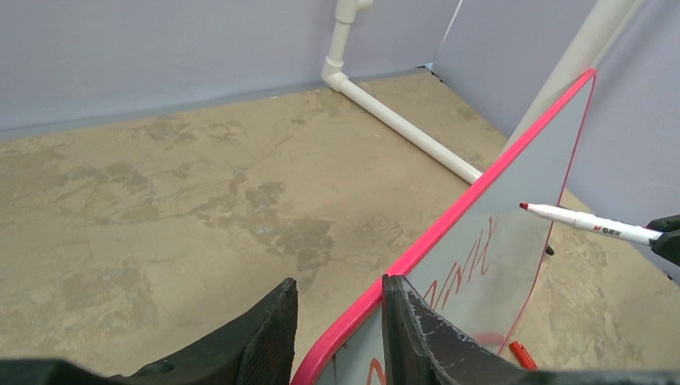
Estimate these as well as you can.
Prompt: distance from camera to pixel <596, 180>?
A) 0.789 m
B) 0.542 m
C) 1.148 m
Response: A)

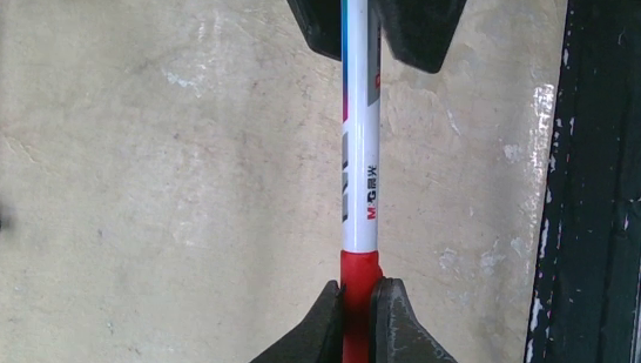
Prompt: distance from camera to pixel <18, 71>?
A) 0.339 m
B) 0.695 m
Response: A)

